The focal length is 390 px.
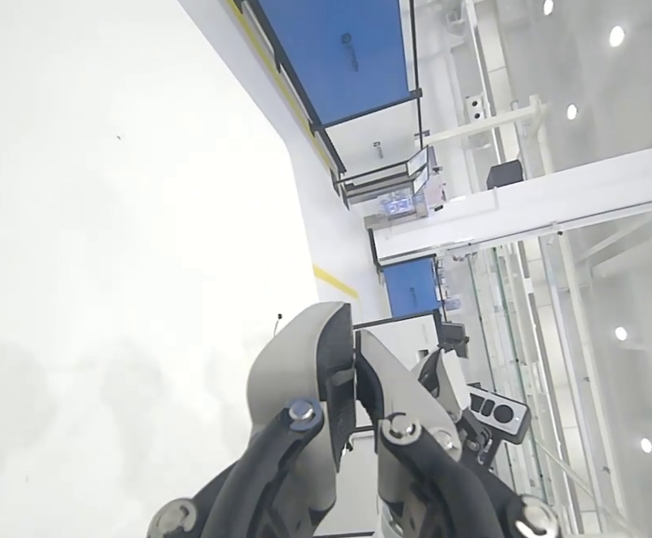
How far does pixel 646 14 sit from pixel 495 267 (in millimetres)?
2649

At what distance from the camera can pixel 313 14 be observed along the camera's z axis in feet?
6.676

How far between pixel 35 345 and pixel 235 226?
0.280 meters

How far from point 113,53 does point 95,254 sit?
6.94 inches

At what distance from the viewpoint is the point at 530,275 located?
4.475 m

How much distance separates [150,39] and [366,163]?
134.37 inches

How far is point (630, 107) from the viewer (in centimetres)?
288.4

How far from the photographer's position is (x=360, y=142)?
332.9 cm

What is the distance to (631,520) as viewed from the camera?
3265mm

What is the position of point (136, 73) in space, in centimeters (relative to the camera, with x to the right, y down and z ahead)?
(-15.9, -16.2, 34.8)

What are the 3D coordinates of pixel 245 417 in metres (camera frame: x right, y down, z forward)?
(-0.081, 0.148, 0.361)

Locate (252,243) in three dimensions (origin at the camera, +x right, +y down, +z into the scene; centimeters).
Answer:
(-9.3, -3.1, 49.2)

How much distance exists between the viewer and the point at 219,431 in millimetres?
317

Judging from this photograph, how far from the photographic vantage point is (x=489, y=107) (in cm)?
430.0

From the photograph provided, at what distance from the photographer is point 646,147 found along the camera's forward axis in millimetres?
2779

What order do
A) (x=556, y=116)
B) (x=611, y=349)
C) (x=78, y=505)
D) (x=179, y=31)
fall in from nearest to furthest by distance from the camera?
(x=78, y=505) < (x=179, y=31) < (x=611, y=349) < (x=556, y=116)

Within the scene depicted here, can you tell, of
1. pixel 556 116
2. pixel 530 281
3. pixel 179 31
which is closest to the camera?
pixel 179 31

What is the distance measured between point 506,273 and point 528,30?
103.17 inches

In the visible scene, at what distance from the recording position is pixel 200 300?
0.350 metres

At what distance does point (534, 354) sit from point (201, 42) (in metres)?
4.895

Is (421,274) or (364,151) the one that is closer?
(364,151)

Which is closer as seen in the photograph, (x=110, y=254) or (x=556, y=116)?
(x=110, y=254)

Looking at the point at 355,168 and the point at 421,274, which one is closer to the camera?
the point at 355,168
